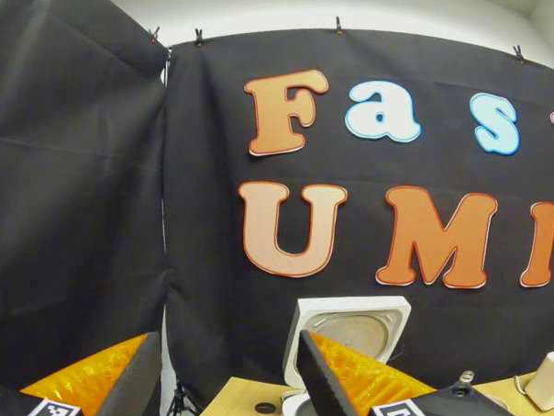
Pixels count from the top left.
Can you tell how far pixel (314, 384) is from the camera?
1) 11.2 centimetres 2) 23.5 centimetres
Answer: 1) 11.2 centimetres
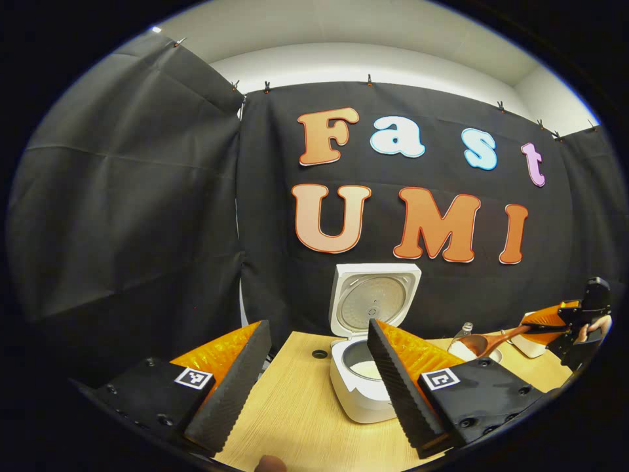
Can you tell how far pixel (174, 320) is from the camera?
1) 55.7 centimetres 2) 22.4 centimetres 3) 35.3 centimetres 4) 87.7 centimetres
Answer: 1) 55.7 centimetres
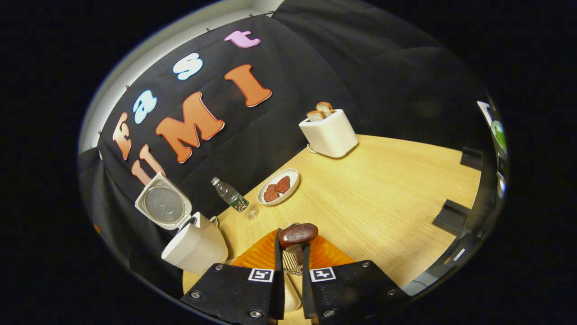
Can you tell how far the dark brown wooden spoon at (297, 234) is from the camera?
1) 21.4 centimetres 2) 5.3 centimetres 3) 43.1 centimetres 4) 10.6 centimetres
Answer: 4) 10.6 centimetres
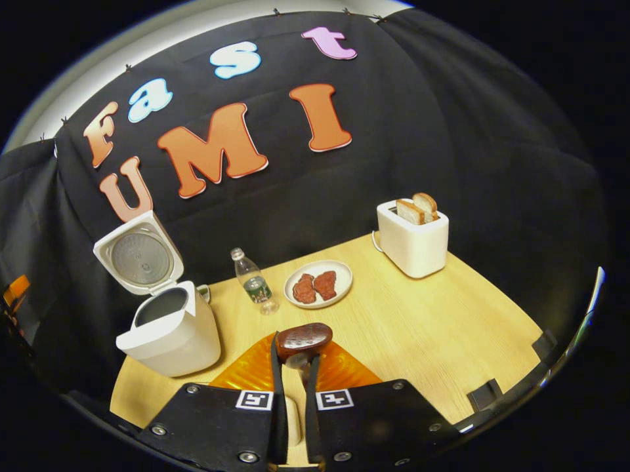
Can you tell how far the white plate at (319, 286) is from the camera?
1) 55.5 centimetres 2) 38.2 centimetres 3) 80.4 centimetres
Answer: 1) 55.5 centimetres
